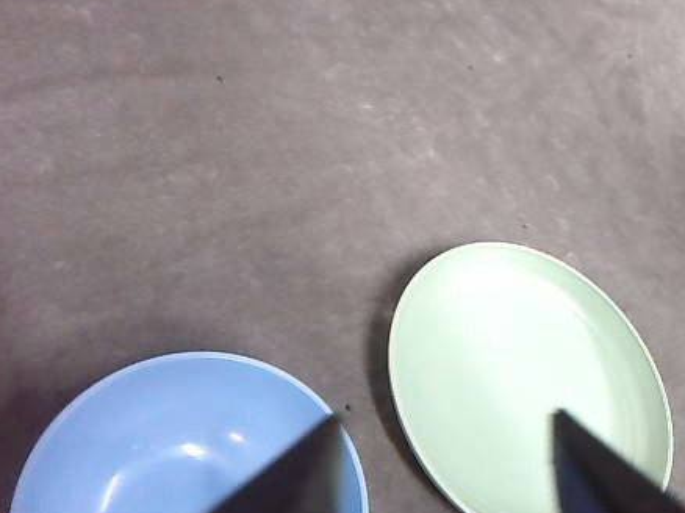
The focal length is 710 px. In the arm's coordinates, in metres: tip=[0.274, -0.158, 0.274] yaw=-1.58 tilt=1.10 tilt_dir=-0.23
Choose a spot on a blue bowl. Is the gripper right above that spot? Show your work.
Blue bowl: at (164, 437)
Where the gripper would land: below the picture
Gap right in the picture ≈ -0.045 m
Gap up in the picture ≈ 0.092 m
Picture right, in the arm's axes = (cos(yaw), sin(yaw)) = (cos(-1.58), sin(-1.58)) = (-0.009, -1.000)
Picture up, in the arm's axes = (-sin(yaw), cos(yaw)) = (1.000, -0.009)
Move = gap right * picture right + gap up * picture up = -0.045 * (-0.009, -1.000) + 0.092 * (1.000, -0.009) = (0.092, 0.044) m
Goal = tip + move = (0.274, -0.158) + (0.092, 0.044) = (0.366, -0.114) m
Length of the move = sqrt(0.092^2 + 0.044^2) = 0.102 m
Lined up (within 0.02 m)? 0.102 >= 0.02, so no
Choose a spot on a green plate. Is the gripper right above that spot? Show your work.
Green plate: at (505, 338)
Where the gripper would land: below the picture
Gap right in the picture ≈ 0.141 m
Gap up in the picture ≈ 0.200 m
Picture right, in the arm's axes = (cos(yaw), sin(yaw)) = (cos(-1.58), sin(-1.58)) = (-0.009, -1.000)
Picture up, in the arm's axes = (-sin(yaw), cos(yaw)) = (1.000, -0.009)
Move = gap right * picture right + gap up * picture up = 0.141 * (-0.009, -1.000) + 0.200 * (1.000, -0.009) = (0.199, -0.143) m
Goal = tip + move = (0.274, -0.158) + (0.199, -0.143) = (0.473, -0.301) m
Length of the move = sqrt(0.199^2 + (-0.143)^2) = 0.245 m
Lined up (within 0.02 m)? 0.245 >= 0.02, so no
